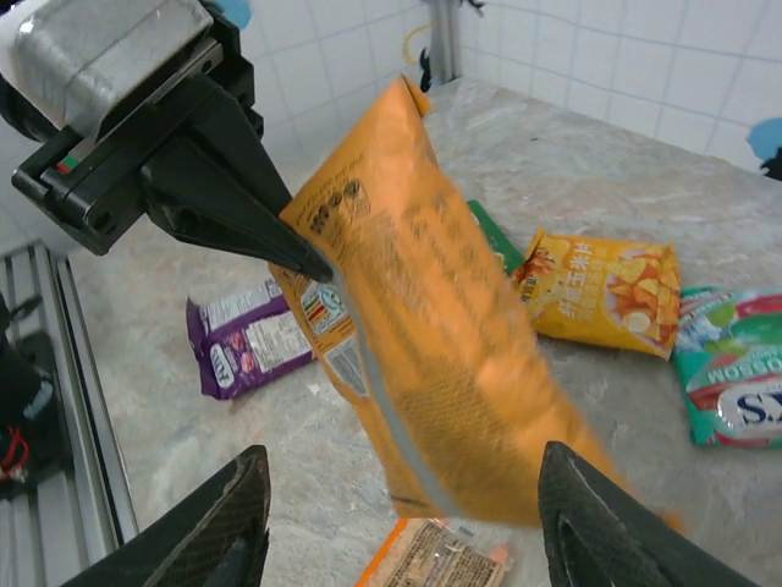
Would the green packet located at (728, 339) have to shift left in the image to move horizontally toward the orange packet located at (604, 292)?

yes

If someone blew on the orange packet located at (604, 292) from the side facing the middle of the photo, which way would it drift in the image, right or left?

right

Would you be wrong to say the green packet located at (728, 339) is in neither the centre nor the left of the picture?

no

